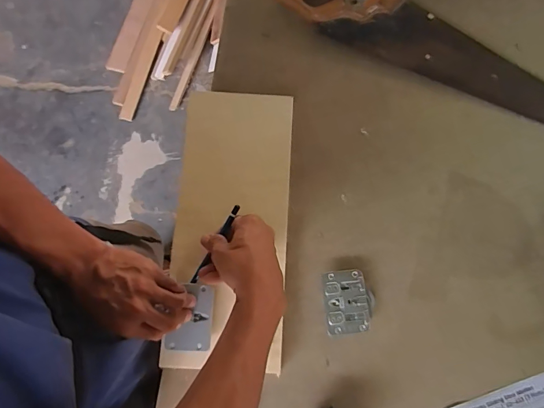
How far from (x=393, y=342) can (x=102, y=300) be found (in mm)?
356

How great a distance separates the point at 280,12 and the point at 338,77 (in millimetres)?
136

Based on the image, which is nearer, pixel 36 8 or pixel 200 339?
pixel 200 339

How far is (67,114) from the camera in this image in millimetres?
1415

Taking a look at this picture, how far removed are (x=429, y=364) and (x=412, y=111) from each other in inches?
13.79

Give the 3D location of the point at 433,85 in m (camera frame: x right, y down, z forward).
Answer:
(0.241, -0.177, 0.570)

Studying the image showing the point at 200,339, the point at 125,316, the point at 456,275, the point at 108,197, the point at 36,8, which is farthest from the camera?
the point at 36,8

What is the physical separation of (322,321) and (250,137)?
267mm

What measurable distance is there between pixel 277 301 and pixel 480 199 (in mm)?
336

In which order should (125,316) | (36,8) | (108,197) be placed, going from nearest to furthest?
(125,316) < (108,197) < (36,8)

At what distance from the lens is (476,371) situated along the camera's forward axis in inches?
19.38

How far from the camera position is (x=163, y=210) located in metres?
1.330

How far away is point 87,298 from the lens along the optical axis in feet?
1.288

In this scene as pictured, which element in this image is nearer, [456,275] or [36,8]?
[456,275]

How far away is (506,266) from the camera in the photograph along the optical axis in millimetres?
515

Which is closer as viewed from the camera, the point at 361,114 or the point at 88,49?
the point at 361,114

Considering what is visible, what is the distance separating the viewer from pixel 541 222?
52.0 cm

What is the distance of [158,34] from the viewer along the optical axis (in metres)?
1.411

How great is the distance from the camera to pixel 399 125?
0.560m

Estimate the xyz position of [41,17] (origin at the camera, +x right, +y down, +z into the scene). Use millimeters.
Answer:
(-898, -728, 1486)

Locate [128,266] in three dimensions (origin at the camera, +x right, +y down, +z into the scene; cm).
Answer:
(-15.4, 6.7, 41.0)

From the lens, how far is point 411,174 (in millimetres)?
545

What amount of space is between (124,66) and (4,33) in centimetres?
50.0
